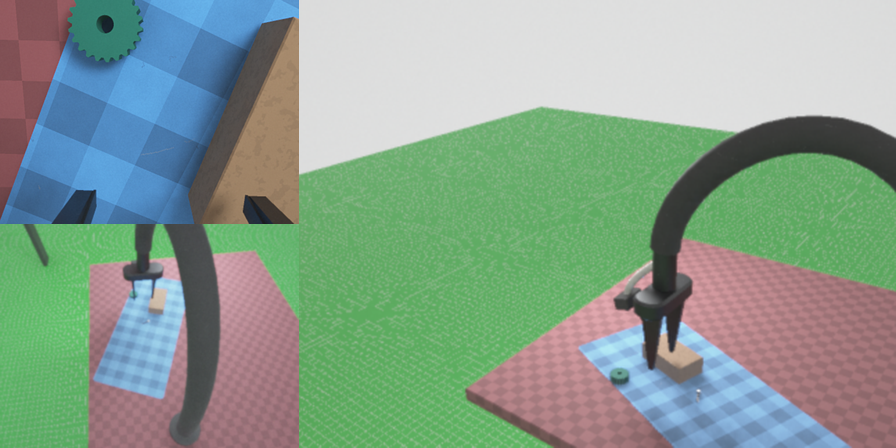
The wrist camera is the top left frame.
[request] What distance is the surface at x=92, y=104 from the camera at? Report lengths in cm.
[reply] 15.4 centimeters.
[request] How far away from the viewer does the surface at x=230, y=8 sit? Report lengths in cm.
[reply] 14.0 centimeters.
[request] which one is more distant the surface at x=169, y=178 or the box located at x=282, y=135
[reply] The surface at x=169, y=178.
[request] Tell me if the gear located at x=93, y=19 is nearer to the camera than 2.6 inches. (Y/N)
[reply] N.
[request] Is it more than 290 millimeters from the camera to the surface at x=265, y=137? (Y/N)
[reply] N.
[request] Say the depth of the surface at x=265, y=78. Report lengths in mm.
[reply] 115 millimeters.
